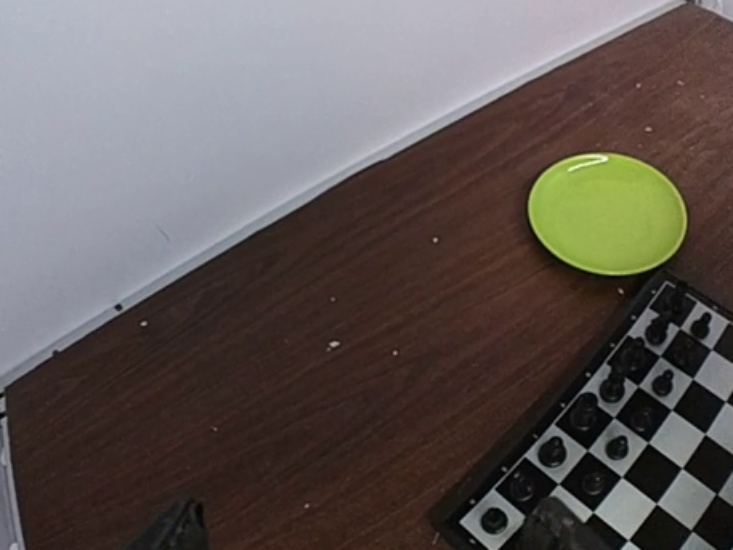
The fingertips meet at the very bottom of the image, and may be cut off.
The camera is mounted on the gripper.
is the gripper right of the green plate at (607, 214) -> No
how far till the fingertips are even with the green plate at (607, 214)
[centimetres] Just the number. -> 38.1
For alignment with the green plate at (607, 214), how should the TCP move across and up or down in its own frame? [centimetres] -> right 22.6, down 7.7
